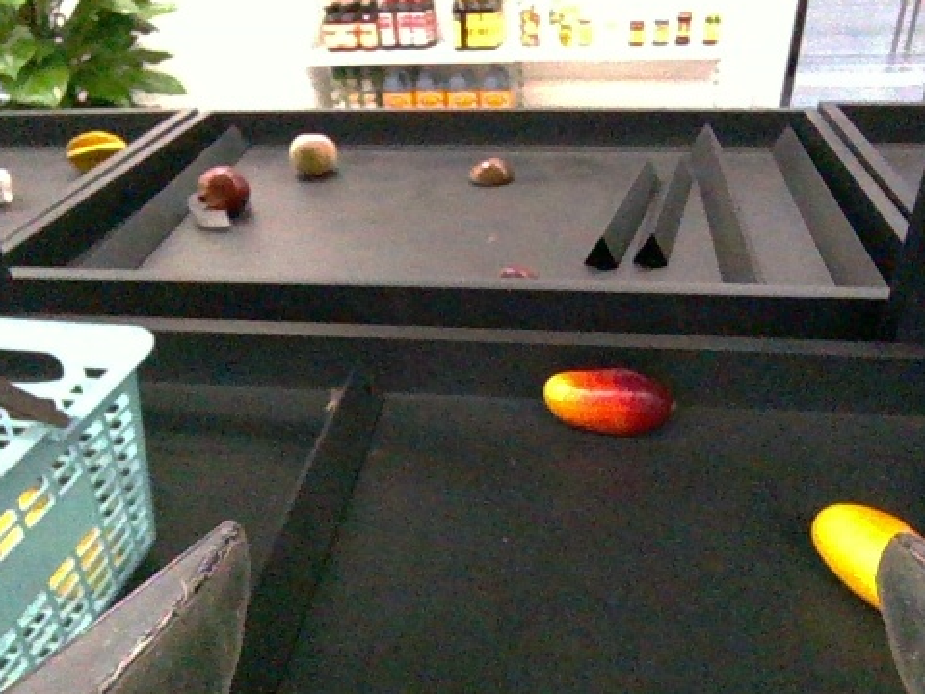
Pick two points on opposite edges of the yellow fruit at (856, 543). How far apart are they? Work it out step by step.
Actual span ≈ 6.1 cm
Endpoints: (839, 577), (874, 509)
Span in the image = √((874 - 839)² + (577 - 509)²) = 76 px
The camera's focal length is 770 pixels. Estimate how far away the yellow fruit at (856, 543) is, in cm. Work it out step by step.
Distance = focal length × actual span / span in the image = 770 × 6.1 / 76 = 61.8 cm
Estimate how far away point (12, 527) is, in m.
0.45
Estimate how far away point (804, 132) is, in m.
1.37
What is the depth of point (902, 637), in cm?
9.3
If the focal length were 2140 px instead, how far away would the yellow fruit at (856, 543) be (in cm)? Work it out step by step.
Distance = focal length × actual span / span in the image = 2140 × 6.1 / 76 = 171.8 cm
